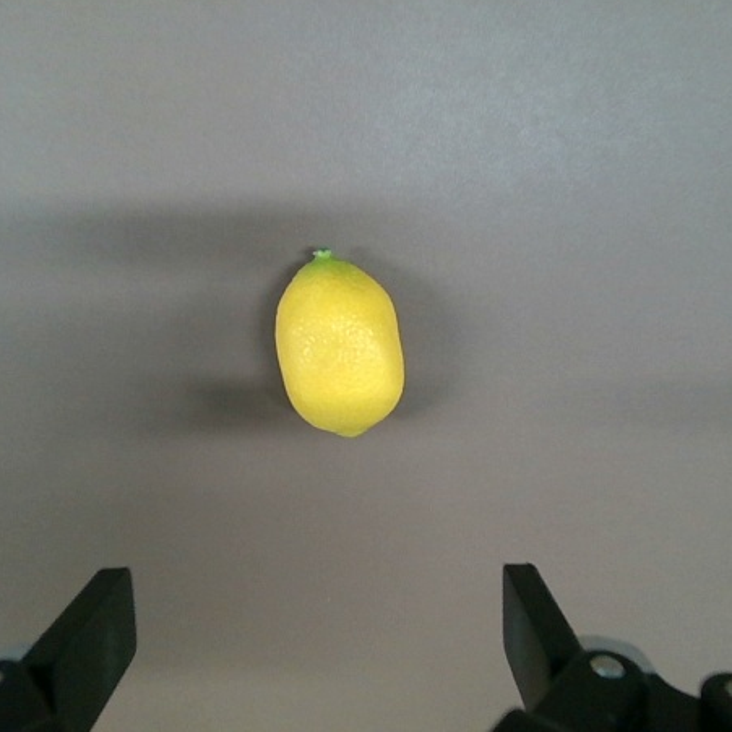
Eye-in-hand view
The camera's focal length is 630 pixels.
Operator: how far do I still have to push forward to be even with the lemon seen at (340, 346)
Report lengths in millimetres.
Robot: 124
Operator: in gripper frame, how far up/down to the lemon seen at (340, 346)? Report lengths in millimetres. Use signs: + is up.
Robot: 45
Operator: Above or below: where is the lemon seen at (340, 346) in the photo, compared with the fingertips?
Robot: above
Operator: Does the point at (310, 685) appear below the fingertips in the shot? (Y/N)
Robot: Y
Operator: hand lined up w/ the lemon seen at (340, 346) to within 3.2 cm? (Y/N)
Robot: N
